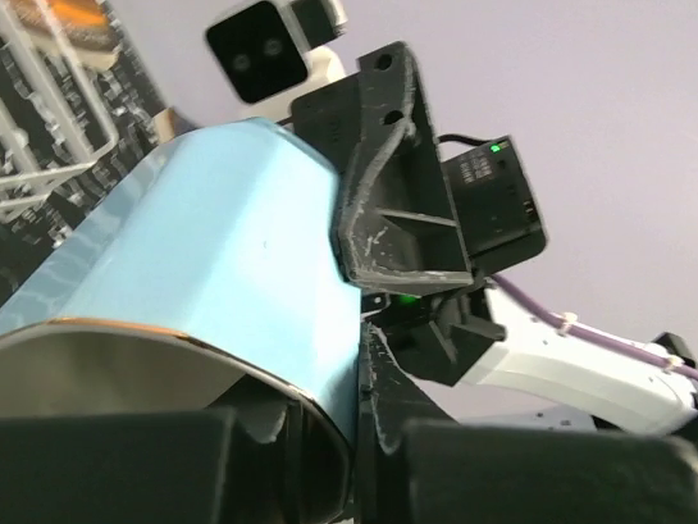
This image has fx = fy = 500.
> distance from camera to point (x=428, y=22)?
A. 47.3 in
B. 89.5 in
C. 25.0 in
C.
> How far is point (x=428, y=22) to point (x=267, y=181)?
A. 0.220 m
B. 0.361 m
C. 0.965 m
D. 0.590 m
D.
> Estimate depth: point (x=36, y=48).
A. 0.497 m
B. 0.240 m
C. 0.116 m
A.
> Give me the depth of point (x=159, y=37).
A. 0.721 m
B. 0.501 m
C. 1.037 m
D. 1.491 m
A.
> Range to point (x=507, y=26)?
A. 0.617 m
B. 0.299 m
A.
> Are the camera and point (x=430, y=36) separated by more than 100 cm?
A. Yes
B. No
B.
